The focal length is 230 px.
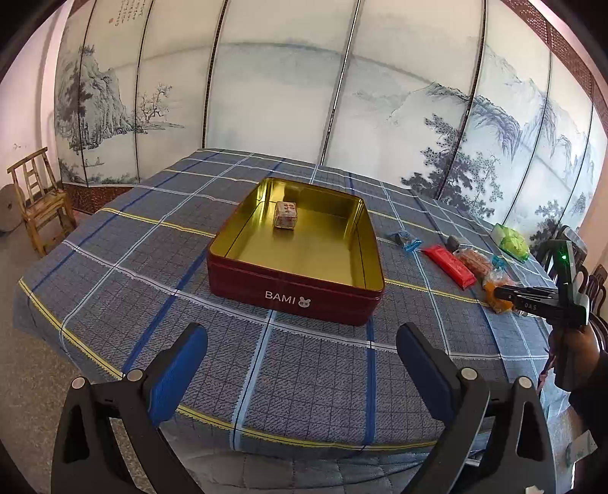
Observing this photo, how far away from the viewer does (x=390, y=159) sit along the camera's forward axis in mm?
788

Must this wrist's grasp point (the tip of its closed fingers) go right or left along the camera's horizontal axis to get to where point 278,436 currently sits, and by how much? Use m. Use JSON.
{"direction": "left", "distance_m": 0.018}

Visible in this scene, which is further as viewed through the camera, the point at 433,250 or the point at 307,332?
the point at 433,250

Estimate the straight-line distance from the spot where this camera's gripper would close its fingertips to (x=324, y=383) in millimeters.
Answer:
89

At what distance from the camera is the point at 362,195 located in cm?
55.3

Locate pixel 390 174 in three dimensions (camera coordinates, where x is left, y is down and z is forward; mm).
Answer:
(-340, -326, 825)

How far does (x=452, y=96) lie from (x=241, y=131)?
83.2 centimetres

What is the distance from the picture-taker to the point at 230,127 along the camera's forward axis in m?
0.788

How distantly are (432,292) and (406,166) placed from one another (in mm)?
668

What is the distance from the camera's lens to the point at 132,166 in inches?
38.47

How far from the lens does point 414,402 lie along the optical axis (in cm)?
17.0

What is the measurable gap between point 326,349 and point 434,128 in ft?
2.879

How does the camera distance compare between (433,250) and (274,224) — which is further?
(433,250)

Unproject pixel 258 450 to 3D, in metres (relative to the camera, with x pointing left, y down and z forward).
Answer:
(0.038, 0.167, 0.149)

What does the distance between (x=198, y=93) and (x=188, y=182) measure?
1.961ft

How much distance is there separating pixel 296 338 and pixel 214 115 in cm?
91.4

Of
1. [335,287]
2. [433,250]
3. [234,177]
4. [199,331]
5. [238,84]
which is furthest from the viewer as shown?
[238,84]

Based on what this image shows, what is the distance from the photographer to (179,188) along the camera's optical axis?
0.415 meters

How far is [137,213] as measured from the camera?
1.059ft

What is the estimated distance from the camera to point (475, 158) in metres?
0.707

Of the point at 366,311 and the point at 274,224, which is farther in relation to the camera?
the point at 274,224

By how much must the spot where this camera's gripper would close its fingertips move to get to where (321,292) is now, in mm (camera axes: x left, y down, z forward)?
(-17, -4, 80)

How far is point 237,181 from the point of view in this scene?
0.479 meters

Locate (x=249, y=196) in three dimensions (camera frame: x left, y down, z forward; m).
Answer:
(0.075, -0.086, 0.314)

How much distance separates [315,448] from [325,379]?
64 millimetres

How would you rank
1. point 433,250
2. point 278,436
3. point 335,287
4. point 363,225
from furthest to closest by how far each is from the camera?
point 433,250 > point 363,225 > point 335,287 > point 278,436

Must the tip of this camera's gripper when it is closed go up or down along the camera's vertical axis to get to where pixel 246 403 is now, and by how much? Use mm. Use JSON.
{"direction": "down", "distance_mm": 78}
